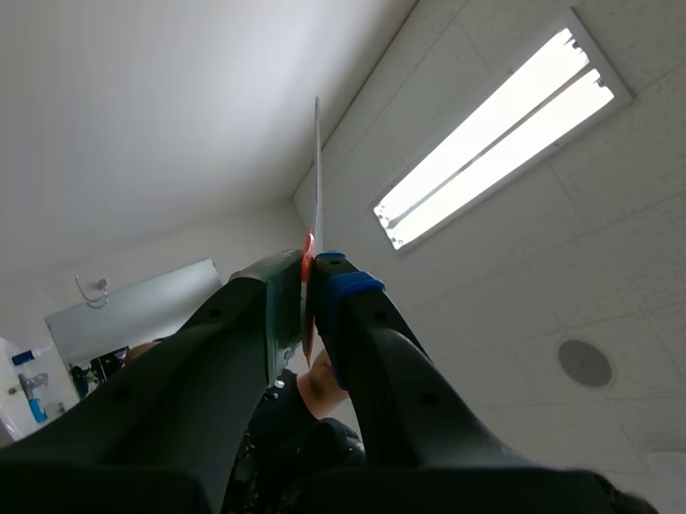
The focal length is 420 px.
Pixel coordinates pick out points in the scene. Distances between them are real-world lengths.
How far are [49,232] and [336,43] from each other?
1.409m

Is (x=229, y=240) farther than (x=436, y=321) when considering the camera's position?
Yes

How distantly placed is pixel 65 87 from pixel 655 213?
165.2 cm

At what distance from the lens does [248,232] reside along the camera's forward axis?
2555 millimetres

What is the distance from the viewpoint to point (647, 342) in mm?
1242

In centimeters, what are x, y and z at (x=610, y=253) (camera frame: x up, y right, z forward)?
(0.4, 78.0, 124.1)

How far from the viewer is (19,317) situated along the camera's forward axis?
1986mm

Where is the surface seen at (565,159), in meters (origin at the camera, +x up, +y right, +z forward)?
(0.290, 0.653, 1.257)

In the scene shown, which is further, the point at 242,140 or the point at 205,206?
the point at 205,206

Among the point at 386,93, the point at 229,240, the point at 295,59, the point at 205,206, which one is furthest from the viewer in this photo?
the point at 229,240

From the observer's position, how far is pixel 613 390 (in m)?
1.385

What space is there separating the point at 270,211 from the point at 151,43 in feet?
4.993

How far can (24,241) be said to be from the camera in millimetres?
1706

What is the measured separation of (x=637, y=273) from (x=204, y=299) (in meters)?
2.130

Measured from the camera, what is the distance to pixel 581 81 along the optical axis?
3.785ft

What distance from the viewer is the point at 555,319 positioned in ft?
4.813

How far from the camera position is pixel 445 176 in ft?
5.425

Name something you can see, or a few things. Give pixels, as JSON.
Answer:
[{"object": "thin paddle", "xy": [316, 161]}]
